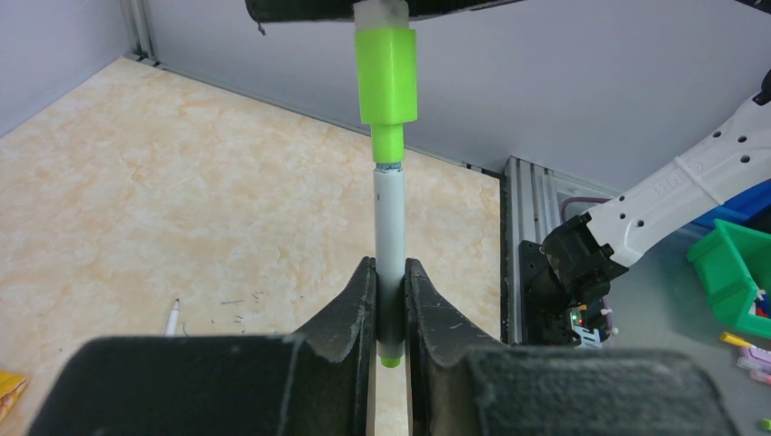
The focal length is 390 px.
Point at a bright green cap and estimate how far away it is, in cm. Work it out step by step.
Location: (386, 52)
Edge pixels: (384, 27), (392, 162)
Span in the image = √((392 - 384)² + (162 - 27)²) = 135 px
True span ≈ 3.4 cm
Distance = focal length × true span / span in the image = 390 × 3.4 / 135 = 9.8 cm
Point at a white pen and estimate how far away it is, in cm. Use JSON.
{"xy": [175, 309], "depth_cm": 42.4}
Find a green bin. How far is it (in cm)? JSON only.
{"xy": [729, 256], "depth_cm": 61.6}
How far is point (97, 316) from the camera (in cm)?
40.4
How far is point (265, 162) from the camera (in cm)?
60.3
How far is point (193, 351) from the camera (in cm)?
3.4
